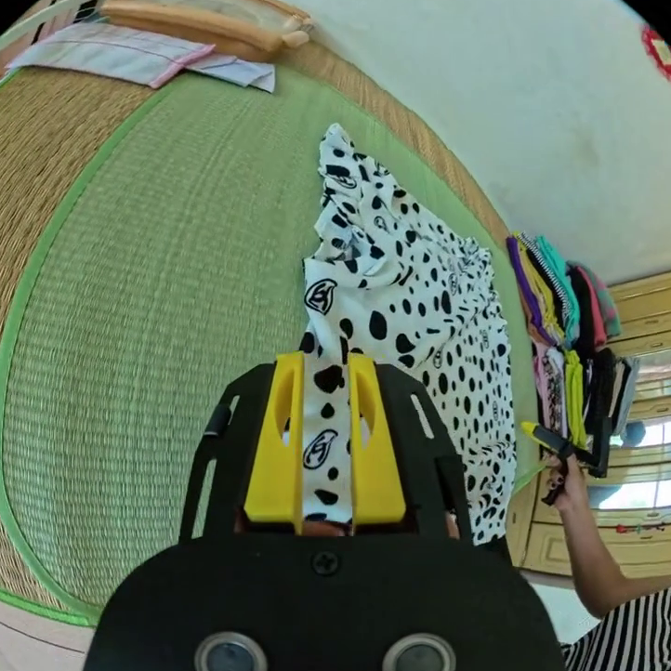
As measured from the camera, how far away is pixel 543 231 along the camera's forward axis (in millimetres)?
988

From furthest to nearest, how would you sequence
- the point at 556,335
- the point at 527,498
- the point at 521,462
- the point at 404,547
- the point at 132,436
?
1. the point at 527,498
2. the point at 556,335
3. the point at 521,462
4. the point at 132,436
5. the point at 404,547

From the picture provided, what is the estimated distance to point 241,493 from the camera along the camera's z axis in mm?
60

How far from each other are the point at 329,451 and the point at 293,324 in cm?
12.1

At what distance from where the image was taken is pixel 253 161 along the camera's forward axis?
0.811 feet

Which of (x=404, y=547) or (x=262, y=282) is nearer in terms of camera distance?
(x=404, y=547)

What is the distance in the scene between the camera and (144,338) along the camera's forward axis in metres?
0.158

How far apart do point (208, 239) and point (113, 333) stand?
10.9 centimetres

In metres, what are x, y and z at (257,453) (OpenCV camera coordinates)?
(-0.023, 0.035, 0.071)

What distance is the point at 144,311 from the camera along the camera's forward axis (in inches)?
6.35

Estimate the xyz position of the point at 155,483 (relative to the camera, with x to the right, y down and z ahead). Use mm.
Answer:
(-127, 101, 138)

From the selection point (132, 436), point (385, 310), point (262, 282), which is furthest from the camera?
point (385, 310)

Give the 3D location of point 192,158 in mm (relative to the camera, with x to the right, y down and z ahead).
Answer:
(-136, -179, 203)

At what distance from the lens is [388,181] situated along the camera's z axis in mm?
382

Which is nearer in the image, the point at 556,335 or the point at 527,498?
the point at 556,335

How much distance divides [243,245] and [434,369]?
0.291 m

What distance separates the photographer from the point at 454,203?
602 mm

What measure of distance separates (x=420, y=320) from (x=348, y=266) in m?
0.142

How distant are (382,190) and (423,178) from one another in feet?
0.750

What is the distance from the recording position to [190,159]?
0.201m

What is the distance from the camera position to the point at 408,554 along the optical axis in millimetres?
43

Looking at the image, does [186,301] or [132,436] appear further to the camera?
[186,301]

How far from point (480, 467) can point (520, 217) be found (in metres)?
1.115
